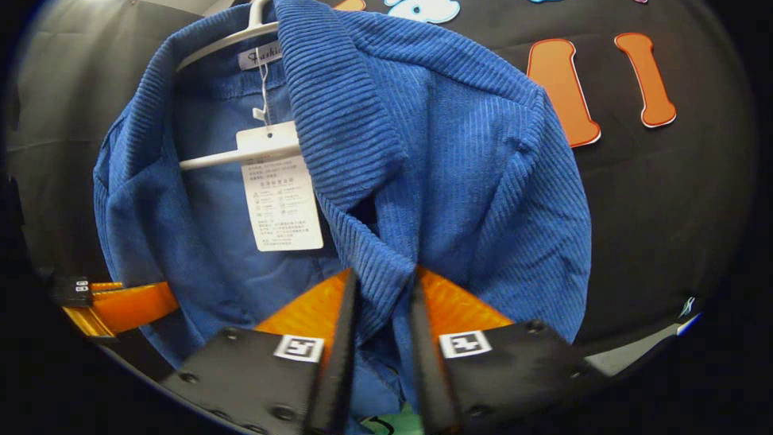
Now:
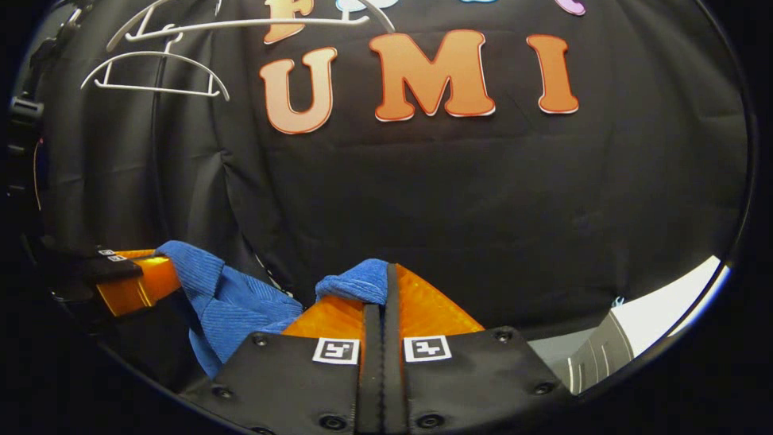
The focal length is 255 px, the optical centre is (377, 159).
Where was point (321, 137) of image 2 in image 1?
hidden
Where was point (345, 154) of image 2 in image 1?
hidden
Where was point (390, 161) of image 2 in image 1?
hidden
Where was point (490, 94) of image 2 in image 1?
[593, 116]
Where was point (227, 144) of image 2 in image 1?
hidden
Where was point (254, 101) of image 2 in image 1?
hidden
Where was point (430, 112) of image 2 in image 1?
hidden
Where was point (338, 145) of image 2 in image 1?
hidden
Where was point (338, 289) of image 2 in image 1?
on the gripper
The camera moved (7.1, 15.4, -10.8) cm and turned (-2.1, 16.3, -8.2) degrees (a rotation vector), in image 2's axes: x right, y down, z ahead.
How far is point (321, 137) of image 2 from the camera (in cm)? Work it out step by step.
Match in image 1: hidden, so can't triangulate
Depth ≈ 83.8 cm
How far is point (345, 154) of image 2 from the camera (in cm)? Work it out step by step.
Match in image 1: hidden, so can't triangulate
Depth ≈ 82.9 cm
